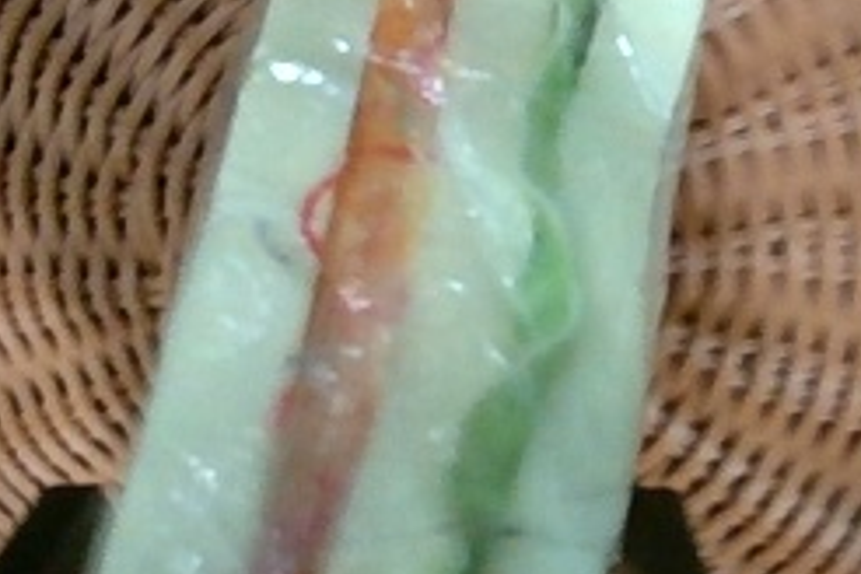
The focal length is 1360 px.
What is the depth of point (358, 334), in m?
0.134
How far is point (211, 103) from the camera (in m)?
0.220
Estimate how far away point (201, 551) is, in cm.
12.7
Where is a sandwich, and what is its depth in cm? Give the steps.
Pixel: (435, 306)
Endpoints: (177, 294), (647, 389)
Size in the image = sqrt((647 - 177)**2 + (389 - 294)**2) = 480 px
Actual size ~ 4.9 cm
Distance from the camera = focal length * actual size / size in the image = 1360 * 4.9 / 480 = 13.9 cm
